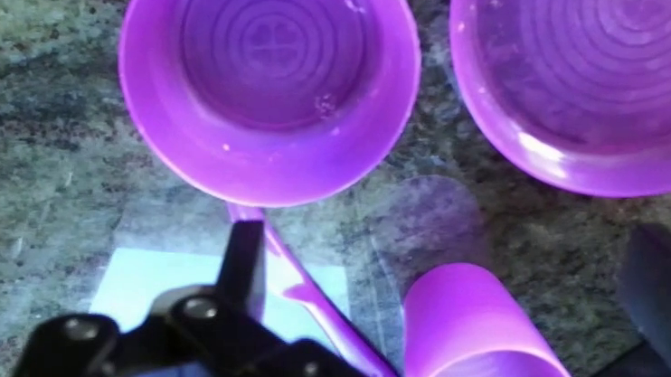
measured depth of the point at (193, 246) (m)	0.351
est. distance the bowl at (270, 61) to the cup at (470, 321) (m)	0.151
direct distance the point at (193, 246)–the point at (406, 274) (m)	0.117
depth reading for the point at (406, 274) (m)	0.367
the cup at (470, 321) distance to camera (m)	0.306
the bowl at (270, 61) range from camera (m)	0.304
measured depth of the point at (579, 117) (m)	0.330
